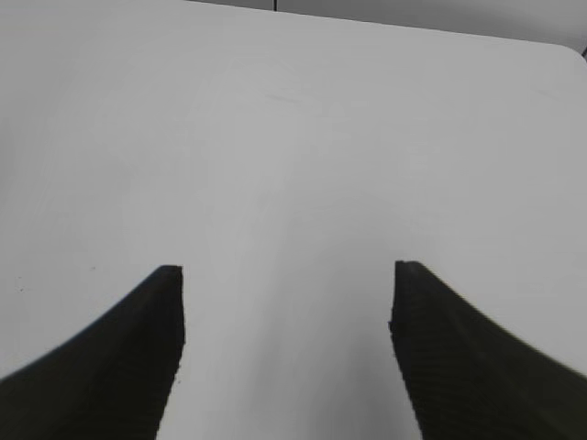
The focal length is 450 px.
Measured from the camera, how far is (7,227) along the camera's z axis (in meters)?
0.34

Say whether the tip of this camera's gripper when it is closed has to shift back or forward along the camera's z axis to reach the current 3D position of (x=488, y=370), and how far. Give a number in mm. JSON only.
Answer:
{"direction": "back", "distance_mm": 50}

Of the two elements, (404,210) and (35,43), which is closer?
(404,210)

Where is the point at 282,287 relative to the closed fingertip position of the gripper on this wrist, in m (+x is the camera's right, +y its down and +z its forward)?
(-0.009, 0.036, 0.204)

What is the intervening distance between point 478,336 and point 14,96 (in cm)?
46.0

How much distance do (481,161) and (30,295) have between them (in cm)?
36.9

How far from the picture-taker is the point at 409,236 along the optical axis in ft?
1.15

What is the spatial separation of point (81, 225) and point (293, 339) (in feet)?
0.61

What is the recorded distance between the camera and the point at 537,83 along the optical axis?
448 millimetres

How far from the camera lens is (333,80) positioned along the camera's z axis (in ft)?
1.44

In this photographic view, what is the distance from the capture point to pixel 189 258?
0.34 m

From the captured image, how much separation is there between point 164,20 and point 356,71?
0.21m

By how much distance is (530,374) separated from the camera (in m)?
0.07

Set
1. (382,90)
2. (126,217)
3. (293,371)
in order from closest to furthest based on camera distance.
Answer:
1. (293,371)
2. (126,217)
3. (382,90)

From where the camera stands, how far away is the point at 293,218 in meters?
0.36

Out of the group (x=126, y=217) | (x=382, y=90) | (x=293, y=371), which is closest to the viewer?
(x=293, y=371)

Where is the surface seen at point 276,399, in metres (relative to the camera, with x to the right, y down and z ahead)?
(-0.012, 0.124, 0.286)

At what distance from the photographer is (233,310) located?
1.035 ft

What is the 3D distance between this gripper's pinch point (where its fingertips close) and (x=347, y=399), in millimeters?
196

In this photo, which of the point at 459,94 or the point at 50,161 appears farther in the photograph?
the point at 459,94

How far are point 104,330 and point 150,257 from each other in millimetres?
261

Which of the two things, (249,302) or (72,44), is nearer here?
(249,302)

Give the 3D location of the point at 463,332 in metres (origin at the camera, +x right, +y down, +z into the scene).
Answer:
(0.031, 0.024, 0.084)

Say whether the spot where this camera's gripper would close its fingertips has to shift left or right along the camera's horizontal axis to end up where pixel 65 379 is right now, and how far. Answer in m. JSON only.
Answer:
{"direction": "left", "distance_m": 0.034}

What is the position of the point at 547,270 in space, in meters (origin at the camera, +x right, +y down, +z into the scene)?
(0.188, 0.051, 0.339)

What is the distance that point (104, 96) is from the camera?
42.0 cm

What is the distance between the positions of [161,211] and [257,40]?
21.6 centimetres
